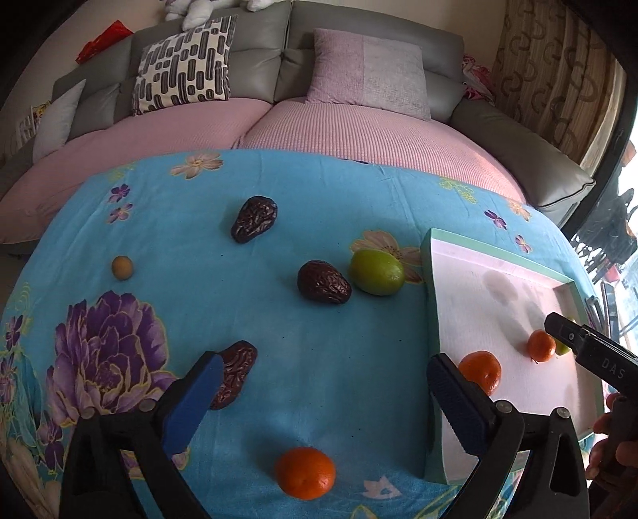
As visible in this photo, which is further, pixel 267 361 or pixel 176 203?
pixel 176 203

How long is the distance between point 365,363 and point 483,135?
893mm

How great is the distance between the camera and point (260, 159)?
33.3 cm

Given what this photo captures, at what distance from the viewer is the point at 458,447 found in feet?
0.449

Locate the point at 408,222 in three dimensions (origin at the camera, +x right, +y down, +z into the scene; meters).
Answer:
(0.106, -0.073, 0.286)

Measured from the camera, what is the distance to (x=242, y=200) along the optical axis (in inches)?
10.74

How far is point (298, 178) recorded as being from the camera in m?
0.310

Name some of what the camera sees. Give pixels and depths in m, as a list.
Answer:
- orange (304,473): 0.106 m
- small tan fruit (122,268): 0.180 m
- wrinkled dark date (235,373): 0.142 m
- green fruit (377,272): 0.199 m

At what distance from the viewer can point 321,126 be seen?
44.9cm

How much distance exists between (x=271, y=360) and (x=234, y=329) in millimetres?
39

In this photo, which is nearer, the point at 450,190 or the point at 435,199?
the point at 435,199

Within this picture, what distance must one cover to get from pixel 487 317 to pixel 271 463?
0.235 m

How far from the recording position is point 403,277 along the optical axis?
0.206m

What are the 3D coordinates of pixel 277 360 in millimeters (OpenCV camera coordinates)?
(-33, 57, 169)

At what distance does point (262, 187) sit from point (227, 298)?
167 mm

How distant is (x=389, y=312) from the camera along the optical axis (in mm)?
207

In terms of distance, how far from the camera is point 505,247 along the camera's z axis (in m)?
0.290

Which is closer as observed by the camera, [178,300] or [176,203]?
[178,300]
